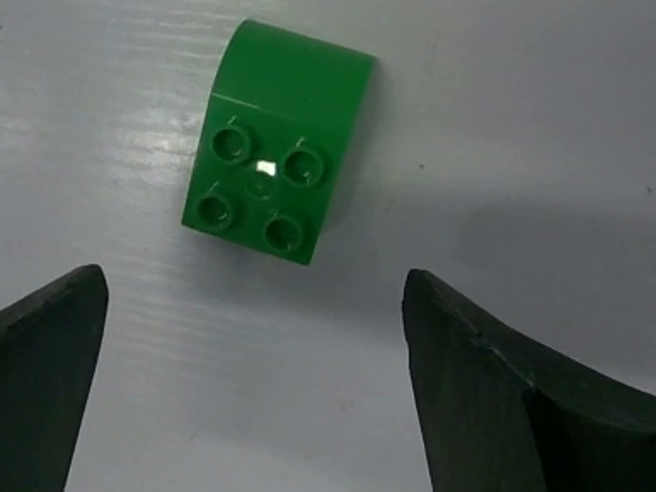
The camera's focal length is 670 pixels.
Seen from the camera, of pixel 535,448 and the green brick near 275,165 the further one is the green brick near 275,165.
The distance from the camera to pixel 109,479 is 21.1 cm.
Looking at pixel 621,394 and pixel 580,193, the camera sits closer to pixel 621,394.
